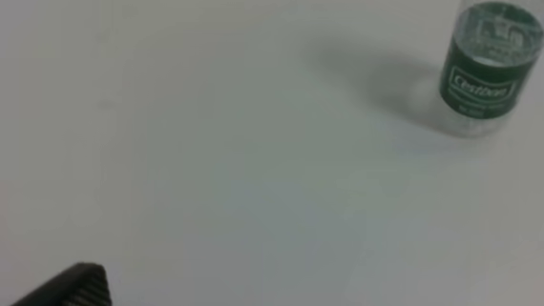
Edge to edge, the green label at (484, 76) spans 2in.
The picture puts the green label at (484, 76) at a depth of 15in.
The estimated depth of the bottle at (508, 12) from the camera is 13in.
